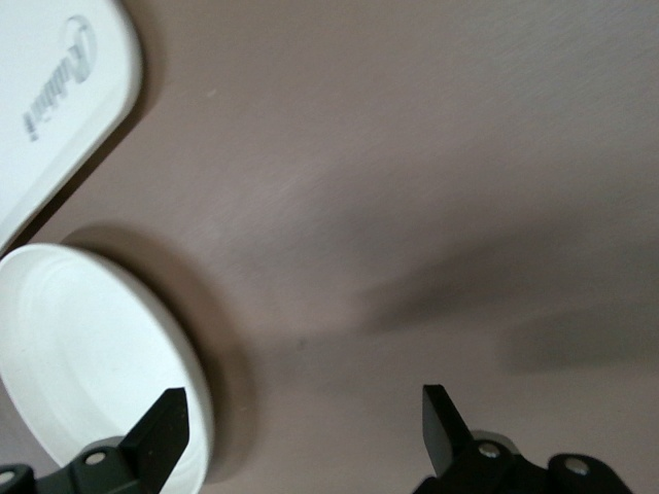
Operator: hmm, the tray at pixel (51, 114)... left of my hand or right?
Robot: left
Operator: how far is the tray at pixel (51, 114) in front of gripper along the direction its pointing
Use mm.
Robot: 82 millimetres
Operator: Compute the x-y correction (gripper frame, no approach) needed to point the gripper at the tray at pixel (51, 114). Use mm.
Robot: left by 151 millimetres; up by 129 millimetres
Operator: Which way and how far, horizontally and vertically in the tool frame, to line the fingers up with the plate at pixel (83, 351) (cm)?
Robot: left by 17.2 centimetres; down by 3.1 centimetres
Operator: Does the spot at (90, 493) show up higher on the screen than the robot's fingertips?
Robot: no
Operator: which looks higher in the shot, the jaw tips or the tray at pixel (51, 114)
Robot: the tray at pixel (51, 114)
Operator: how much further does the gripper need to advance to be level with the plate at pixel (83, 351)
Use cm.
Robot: 12.8 centimetres
